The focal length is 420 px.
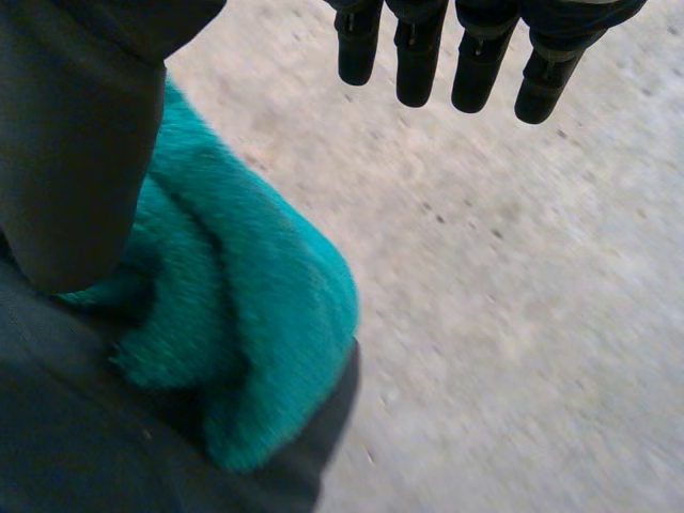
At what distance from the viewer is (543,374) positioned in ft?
1.77

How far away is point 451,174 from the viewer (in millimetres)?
526

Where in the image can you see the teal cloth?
[236, 310]

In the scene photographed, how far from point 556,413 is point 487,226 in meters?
0.26

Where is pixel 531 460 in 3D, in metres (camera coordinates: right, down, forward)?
(0.255, 0.273, 0.551)

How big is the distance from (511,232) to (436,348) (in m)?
0.18

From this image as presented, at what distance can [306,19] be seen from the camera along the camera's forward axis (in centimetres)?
52.1

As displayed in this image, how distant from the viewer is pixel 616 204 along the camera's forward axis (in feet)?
1.69

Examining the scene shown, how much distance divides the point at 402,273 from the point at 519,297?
15.2 centimetres

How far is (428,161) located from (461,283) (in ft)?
0.53

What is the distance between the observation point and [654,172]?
509 millimetres

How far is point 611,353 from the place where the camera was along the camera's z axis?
20.90 inches

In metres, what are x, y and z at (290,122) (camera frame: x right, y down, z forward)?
(-0.061, -0.166, 0.534)

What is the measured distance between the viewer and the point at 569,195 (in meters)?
0.52

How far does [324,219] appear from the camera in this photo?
0.54 meters
